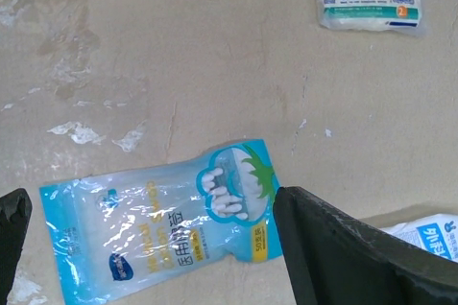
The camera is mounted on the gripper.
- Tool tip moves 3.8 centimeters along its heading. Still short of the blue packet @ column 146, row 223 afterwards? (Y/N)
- Y.
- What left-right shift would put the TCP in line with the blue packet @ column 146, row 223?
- About 18 millimeters to the left, I think.
